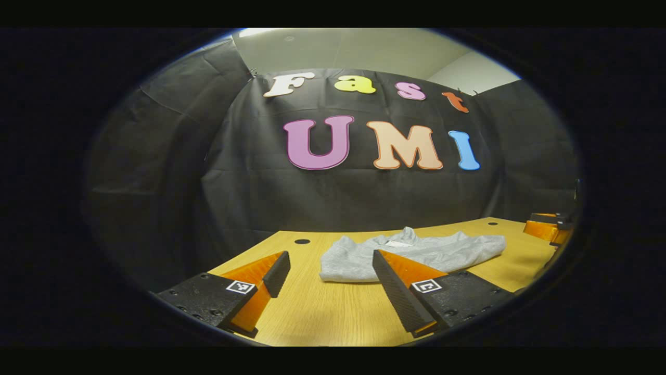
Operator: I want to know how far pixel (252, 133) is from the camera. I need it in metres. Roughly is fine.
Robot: The camera is 0.70 metres from pixel (252, 133).
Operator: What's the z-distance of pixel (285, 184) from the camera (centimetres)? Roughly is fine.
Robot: Around 70 centimetres.
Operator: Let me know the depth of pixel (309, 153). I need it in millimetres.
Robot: I'd estimate 702 millimetres.
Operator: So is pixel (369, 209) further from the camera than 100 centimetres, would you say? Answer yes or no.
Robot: No
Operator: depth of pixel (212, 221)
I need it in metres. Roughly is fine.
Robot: Around 0.63 metres.
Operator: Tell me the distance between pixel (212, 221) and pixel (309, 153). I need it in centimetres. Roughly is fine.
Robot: Estimated: 60 centimetres.
